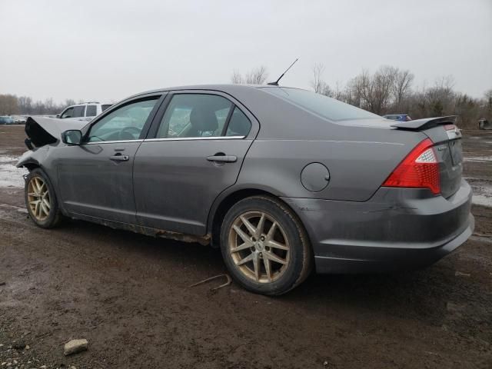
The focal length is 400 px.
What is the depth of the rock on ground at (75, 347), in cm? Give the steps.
Endpoints: (63, 349), (88, 342)
Physical size ≈ 14.9 cm
Size in pixels = sqrt((88 - 63)^2 + (349 - 342)^2) = 26 px
Distance from the camera = focal length * physical size / size in pixels = 400 * 14.9 / 26 = 229.2 cm
